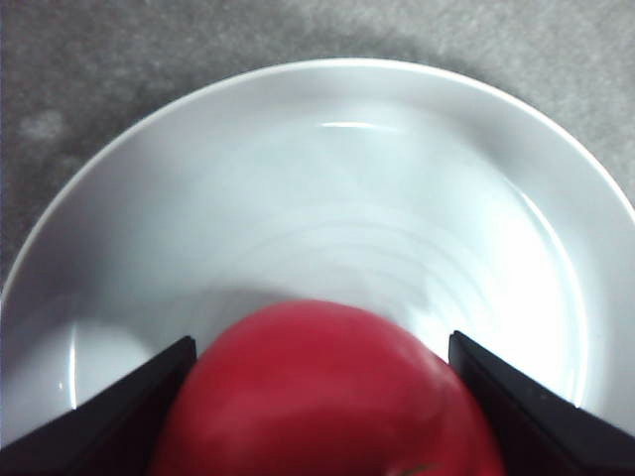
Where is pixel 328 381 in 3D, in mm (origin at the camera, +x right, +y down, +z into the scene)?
(1, 25, 80)

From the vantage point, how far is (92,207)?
113mm

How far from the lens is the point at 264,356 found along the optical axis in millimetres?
85

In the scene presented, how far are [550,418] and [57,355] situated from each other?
12.2 cm

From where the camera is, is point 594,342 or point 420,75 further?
point 594,342

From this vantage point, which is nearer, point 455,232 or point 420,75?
point 420,75

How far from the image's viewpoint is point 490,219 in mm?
132

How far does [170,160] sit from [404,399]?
8.2 centimetres

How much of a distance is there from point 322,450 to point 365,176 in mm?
76

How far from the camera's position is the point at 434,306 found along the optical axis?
0.136 metres

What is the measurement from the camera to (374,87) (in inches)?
4.48

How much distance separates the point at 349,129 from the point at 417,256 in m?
0.042

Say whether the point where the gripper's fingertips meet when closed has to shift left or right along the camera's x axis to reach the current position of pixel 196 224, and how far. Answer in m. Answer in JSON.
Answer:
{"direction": "left", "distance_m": 0.036}

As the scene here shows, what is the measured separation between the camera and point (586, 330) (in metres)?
0.139

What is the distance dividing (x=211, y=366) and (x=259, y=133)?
0.062 m

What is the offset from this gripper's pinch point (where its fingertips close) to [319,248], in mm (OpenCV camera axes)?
(-2, -27, 7)

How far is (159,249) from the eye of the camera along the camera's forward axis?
12.5 cm

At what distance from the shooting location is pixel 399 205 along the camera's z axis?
0.424ft

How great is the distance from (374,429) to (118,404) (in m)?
0.049

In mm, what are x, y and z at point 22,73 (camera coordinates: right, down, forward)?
(-80, -43, 119)

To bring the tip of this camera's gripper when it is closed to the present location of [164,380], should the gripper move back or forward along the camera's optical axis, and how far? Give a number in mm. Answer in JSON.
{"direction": "back", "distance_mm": 24}

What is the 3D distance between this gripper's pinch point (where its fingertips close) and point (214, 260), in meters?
0.040

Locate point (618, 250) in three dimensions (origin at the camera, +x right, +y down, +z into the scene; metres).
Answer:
(0.082, 0.003, 0.127)

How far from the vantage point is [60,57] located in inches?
4.68
